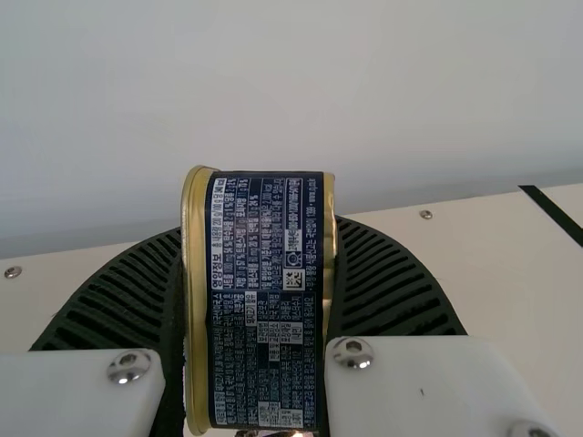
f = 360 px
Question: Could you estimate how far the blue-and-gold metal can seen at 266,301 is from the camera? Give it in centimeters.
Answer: 10.5 centimeters

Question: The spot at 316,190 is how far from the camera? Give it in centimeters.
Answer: 10.6 centimeters

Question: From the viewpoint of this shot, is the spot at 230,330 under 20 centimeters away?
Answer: Yes

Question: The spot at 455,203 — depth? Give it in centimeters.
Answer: 42.7 centimeters

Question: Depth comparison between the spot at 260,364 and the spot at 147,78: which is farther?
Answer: The spot at 147,78

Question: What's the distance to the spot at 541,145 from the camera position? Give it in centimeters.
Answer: 47.9 centimeters

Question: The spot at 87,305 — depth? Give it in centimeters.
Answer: 8.7 centimeters

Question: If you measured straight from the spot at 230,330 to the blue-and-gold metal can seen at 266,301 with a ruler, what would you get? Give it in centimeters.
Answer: 1.4 centimeters

